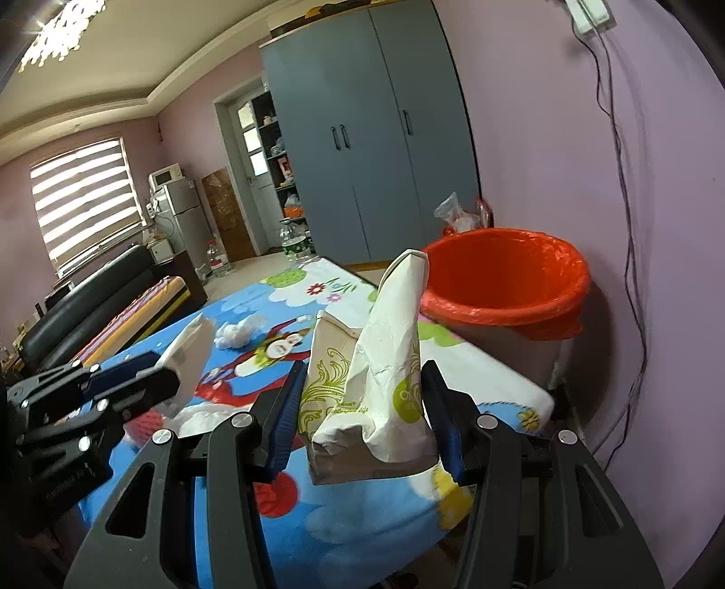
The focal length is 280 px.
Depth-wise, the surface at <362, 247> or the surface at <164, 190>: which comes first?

The surface at <362, 247>

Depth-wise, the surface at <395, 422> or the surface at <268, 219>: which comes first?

The surface at <395, 422>

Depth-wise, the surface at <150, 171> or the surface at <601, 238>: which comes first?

The surface at <601, 238>

